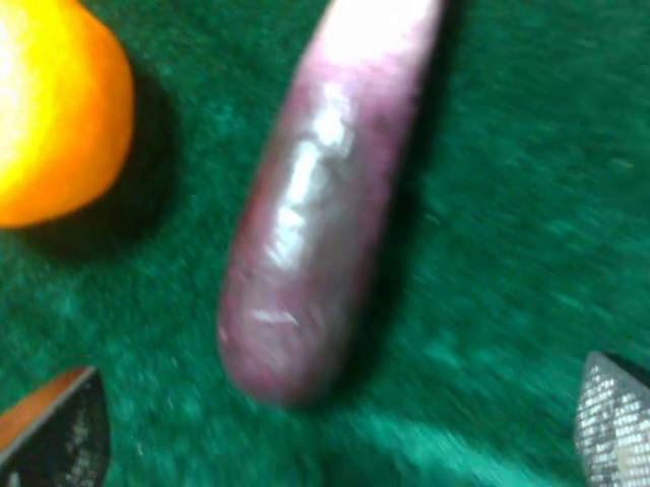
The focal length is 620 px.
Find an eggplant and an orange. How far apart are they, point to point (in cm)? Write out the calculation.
Eggplant: pixel (325, 203), depth ≈ 16.2 cm
Orange: pixel (50, 112), depth ≈ 16.2 cm
Offset across the image ≈ 7.5 cm
Depth offset = 16.2 − 16.2 = 0.0 cm
Total distance = √(offset across the image² + depth offset²) = √(7.5² + 0.0²) = 7.5 cm
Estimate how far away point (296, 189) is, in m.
0.162
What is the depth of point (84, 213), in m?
0.214
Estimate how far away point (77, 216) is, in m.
0.214
